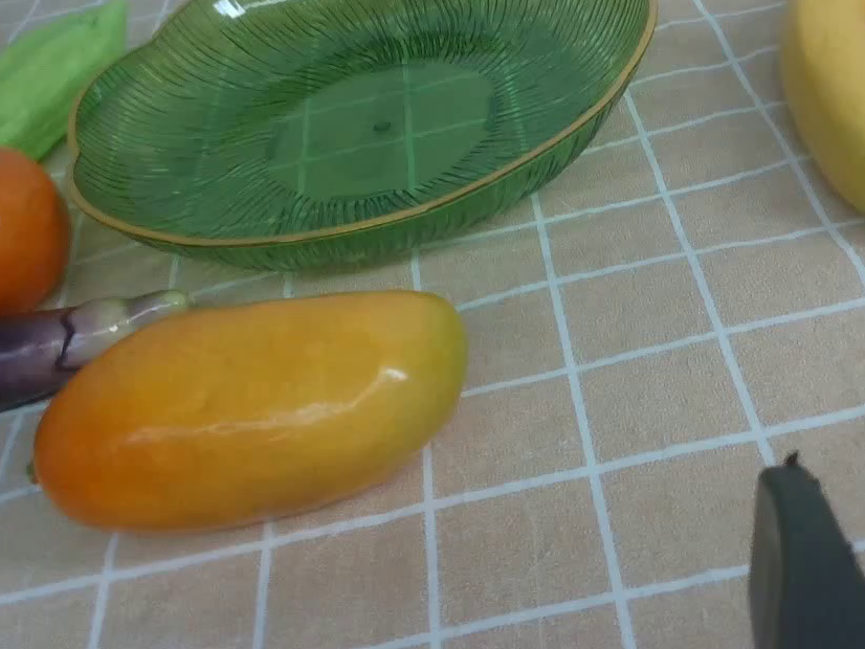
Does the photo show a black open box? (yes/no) no
